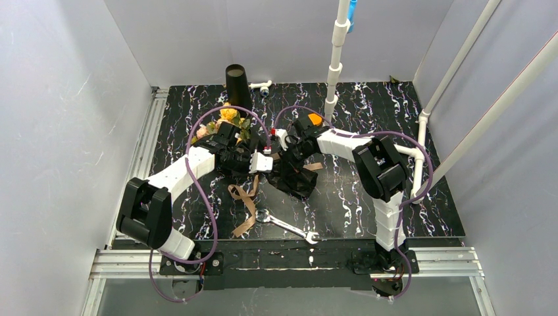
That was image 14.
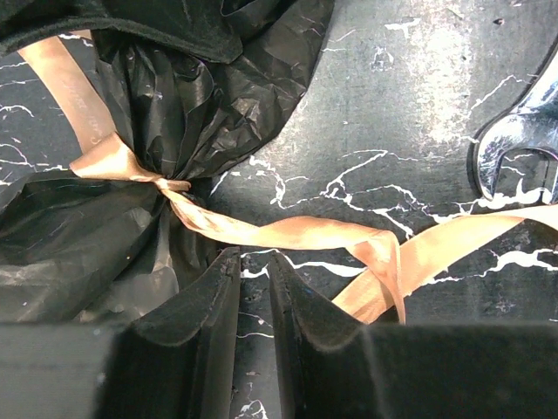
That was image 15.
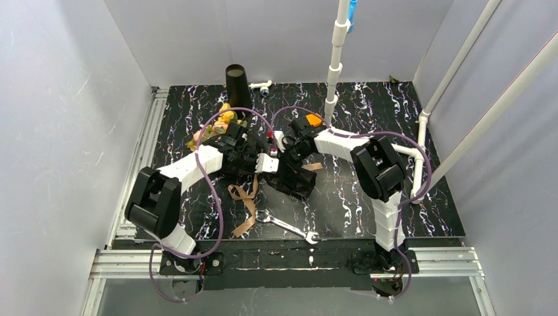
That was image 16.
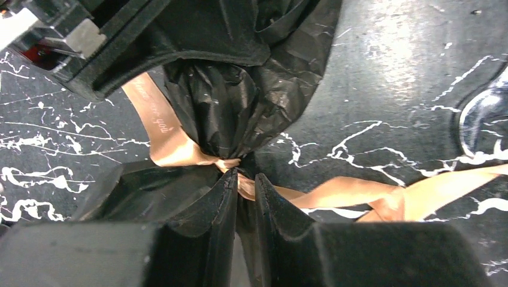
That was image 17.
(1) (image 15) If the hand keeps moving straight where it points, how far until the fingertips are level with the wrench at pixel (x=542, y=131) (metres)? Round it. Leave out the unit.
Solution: 0.06
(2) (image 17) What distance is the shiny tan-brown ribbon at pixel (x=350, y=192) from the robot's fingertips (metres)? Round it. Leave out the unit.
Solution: 0.08
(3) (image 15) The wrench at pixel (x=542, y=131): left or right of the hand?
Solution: right
